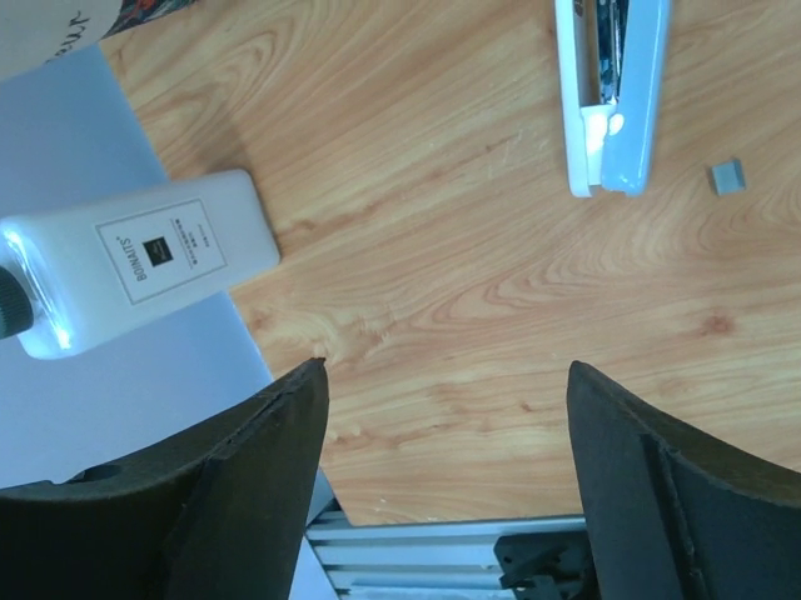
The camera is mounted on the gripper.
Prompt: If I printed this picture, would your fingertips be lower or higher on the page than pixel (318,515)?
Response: Higher

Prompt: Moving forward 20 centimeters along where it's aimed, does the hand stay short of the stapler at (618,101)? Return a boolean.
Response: False

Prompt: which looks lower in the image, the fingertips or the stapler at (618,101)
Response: The fingertips

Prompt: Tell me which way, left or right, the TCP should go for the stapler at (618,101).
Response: right

